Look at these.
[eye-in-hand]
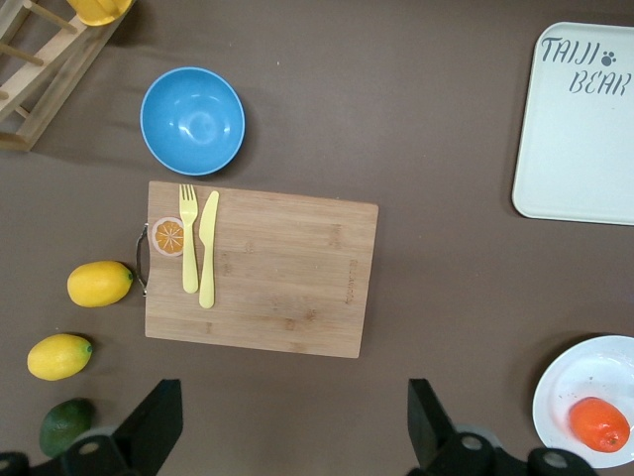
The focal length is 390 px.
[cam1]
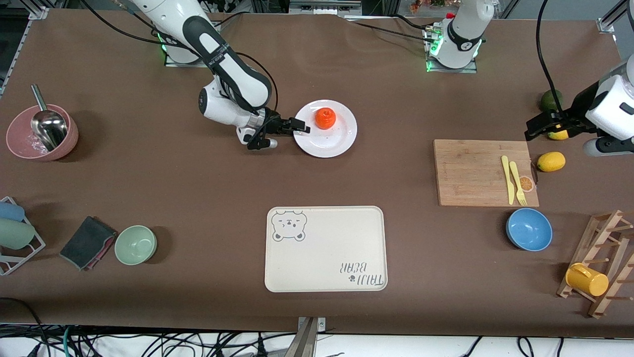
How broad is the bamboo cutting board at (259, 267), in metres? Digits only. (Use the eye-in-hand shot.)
0.325
